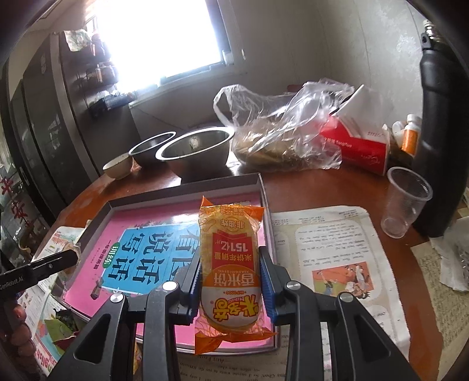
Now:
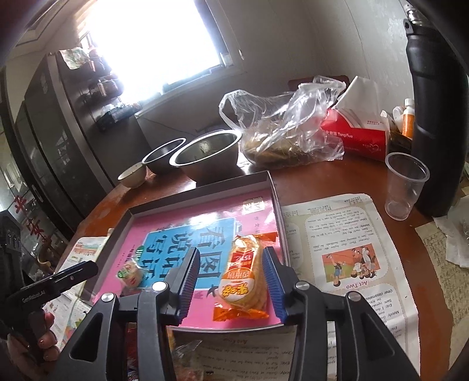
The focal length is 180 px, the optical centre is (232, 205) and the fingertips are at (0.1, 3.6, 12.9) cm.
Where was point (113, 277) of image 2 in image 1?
[85, 274]
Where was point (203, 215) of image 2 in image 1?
[185, 215]
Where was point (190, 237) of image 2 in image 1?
[169, 238]
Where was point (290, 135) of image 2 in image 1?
[287, 137]
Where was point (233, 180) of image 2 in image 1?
[221, 180]
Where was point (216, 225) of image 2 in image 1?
[197, 227]
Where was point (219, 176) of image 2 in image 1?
[206, 175]
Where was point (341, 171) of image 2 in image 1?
[337, 181]
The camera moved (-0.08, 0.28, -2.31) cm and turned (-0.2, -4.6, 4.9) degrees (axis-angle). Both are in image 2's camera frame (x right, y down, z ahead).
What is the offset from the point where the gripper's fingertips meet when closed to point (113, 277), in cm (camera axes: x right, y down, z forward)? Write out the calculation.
Match in image 1: (85, 274)
Lens distortion: too large to triangulate
Estimated depth: about 23.5 cm
Right of the camera: about -19.9 cm
Down from the camera: about 12.1 cm
Offset = (right, down, depth) - fingertips = (-19.9, 12.1, 23.5) - (0.1, 3.6, 12.9) = (-20.0, 8.5, 10.6) cm
Between the fingers? no
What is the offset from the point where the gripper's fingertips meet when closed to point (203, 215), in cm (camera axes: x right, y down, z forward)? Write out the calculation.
Match in image 1: (185, 215)
Lens distortion: small
Corrected for the turn = (185, 215) rotated by (0.2, 4.6, -4.9) degrees = (201, 218)
Shift in y = 218 - 215 = 3 px, too small to triangulate
Estimated depth: about 29.1 cm
Right of the camera = (x - centre x) * depth / focal length = (203 - 232) * 29.1 / 180 = -4.7 cm
Down from the camera = (y - centre y) * depth / focal length = (215 - 205) * 29.1 / 180 = 1.6 cm
Offset = (right, down, depth) - fingertips = (-4.7, 1.6, 29.1) - (0.1, 3.6, 12.9) = (-4.8, -2.0, 16.2) cm
Between the fingers? no
